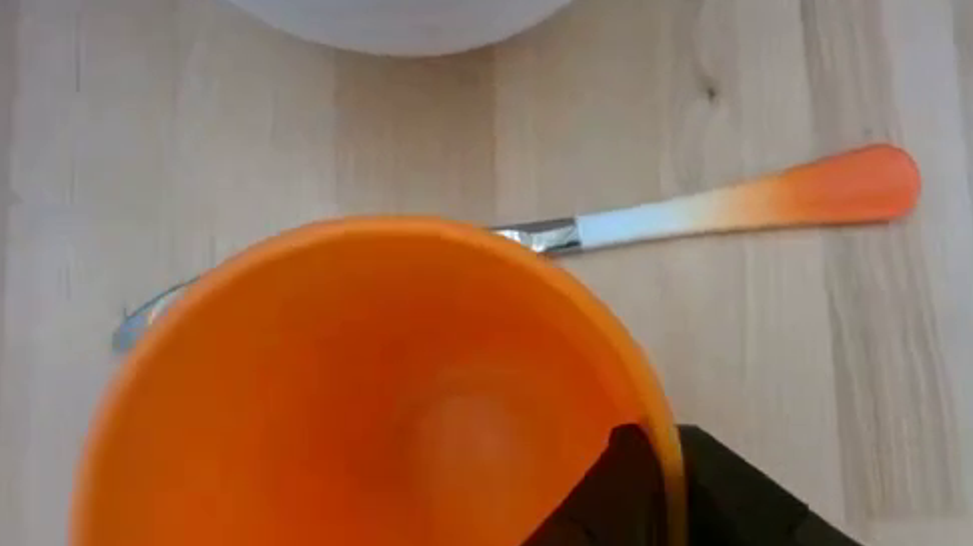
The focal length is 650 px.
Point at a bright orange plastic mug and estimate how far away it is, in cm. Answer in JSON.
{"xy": [371, 399], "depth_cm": 13.3}
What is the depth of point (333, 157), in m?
0.19
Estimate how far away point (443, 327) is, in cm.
12.5
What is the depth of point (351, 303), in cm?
11.0
